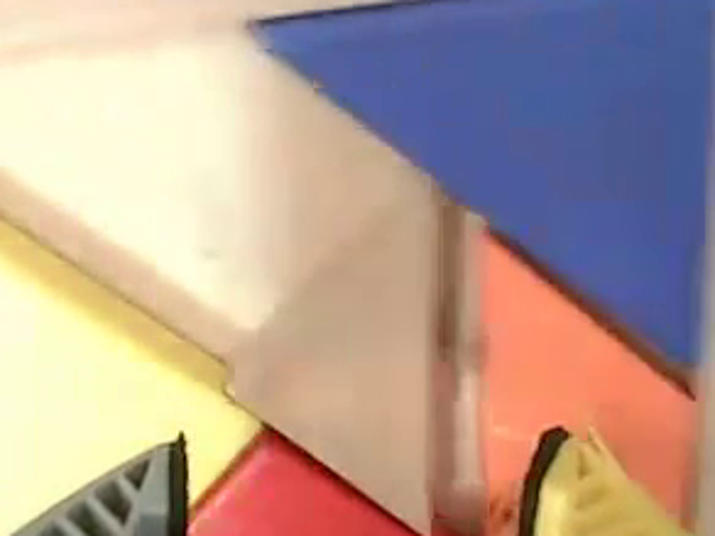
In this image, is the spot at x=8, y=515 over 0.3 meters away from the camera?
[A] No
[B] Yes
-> [A]
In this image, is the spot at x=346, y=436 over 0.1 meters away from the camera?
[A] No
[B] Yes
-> [B]
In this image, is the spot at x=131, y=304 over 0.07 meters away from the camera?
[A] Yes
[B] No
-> [A]
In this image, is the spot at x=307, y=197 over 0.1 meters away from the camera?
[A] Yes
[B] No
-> [A]
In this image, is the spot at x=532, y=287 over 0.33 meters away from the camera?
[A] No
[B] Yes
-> [A]
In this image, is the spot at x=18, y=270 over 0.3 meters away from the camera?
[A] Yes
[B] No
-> [B]
